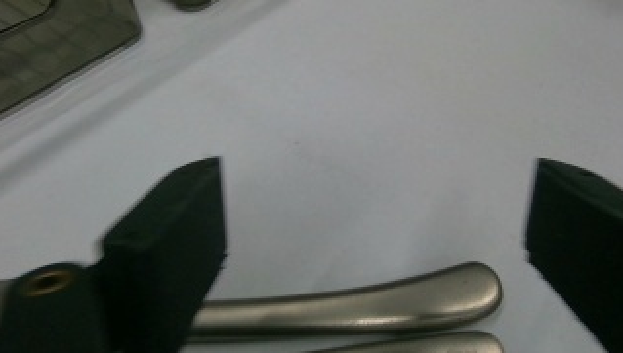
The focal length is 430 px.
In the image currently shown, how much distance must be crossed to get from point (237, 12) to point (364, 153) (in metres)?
0.114

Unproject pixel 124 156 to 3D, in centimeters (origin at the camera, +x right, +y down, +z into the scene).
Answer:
(-7.2, -0.8, 16.9)

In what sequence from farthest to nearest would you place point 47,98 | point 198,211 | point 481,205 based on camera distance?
point 47,98 > point 481,205 > point 198,211

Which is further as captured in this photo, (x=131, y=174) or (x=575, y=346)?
(x=131, y=174)

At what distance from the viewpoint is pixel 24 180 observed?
0.161 metres

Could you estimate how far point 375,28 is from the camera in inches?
8.85

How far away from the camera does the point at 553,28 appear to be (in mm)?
231

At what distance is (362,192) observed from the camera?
6.38 inches

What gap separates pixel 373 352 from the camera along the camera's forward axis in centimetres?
12.4

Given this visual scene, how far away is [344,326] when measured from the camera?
0.425ft

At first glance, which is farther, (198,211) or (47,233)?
(47,233)

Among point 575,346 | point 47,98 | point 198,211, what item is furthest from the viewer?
point 47,98

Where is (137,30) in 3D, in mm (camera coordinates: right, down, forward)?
(-84, -71, 208)

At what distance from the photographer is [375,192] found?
0.532 feet

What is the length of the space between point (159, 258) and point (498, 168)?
14.6cm

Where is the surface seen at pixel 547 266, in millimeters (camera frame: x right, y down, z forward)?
(49, 18, 85)

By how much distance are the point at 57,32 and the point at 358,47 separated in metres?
0.133

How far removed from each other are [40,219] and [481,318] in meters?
0.151

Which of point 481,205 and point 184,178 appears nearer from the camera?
point 184,178

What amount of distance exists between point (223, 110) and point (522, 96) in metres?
0.141

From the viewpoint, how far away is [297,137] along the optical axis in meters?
0.177

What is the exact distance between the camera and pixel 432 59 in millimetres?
210

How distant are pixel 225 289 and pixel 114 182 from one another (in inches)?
2.42
